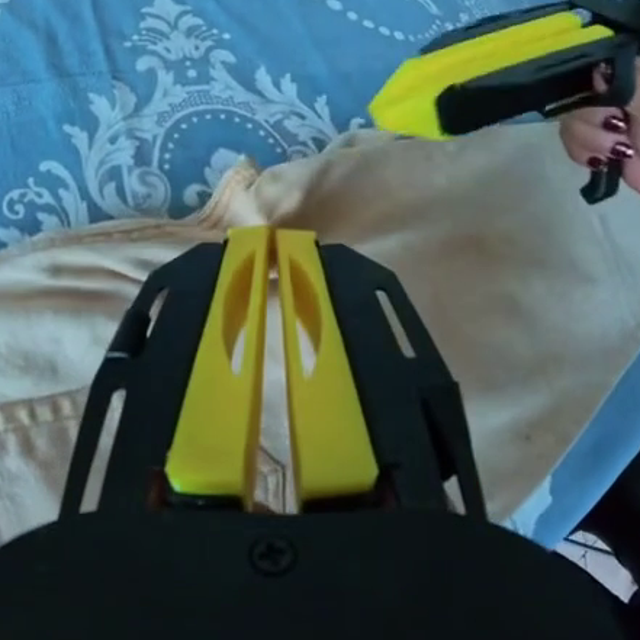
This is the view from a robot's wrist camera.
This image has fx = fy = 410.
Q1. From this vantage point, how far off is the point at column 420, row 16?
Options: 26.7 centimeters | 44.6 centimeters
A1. 44.6 centimeters

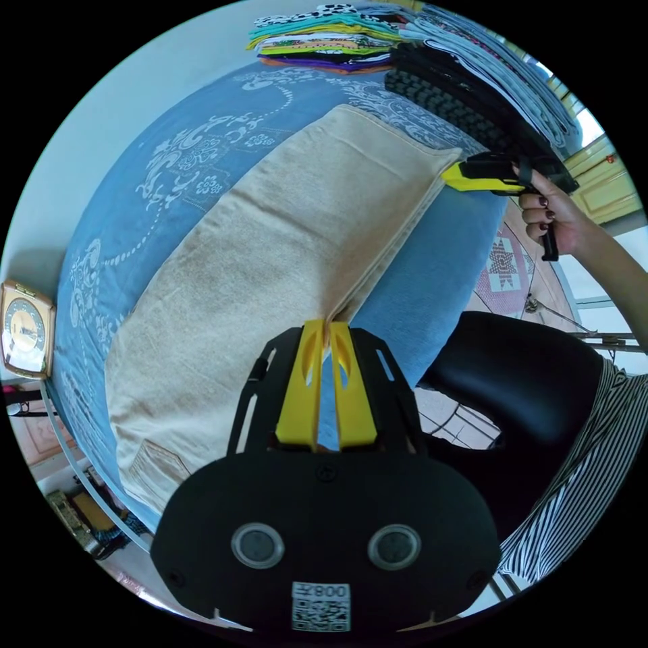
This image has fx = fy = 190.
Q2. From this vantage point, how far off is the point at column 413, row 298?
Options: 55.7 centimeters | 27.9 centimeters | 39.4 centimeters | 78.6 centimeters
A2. 27.9 centimeters

